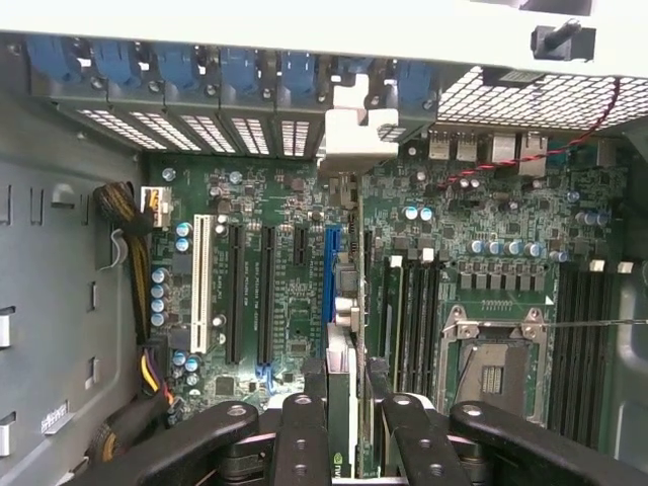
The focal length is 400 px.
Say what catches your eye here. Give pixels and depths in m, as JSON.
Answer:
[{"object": "gpu", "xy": [341, 376], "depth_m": 0.130}]

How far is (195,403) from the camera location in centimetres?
25.9

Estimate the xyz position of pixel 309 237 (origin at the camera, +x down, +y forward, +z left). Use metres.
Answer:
(-0.007, 0.260, 0.009)

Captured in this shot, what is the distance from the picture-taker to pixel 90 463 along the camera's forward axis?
19.0cm

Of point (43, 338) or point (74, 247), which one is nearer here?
point (43, 338)

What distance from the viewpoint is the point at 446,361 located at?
27.0 centimetres

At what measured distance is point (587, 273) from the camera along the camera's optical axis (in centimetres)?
27.2

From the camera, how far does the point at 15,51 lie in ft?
0.438

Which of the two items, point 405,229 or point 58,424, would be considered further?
point 405,229

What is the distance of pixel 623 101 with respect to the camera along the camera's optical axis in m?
0.181

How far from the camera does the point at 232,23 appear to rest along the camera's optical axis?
104 mm

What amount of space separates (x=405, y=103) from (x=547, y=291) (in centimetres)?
19.4

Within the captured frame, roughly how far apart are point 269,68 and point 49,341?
0.458 ft

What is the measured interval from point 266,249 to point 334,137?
0.464 feet

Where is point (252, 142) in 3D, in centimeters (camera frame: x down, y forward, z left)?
(-5.5, 20.7, 3.7)

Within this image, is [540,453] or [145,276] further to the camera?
[145,276]

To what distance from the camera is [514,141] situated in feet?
0.780

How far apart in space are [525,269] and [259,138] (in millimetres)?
198
